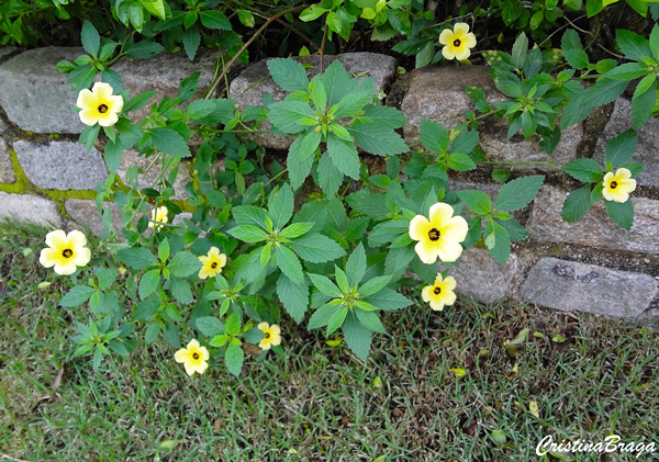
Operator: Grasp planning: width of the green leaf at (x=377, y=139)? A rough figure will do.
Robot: 0.02 m
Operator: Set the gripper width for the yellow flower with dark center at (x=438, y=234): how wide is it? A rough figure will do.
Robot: 0.05 m
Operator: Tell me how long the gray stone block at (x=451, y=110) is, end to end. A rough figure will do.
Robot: 0.18 m
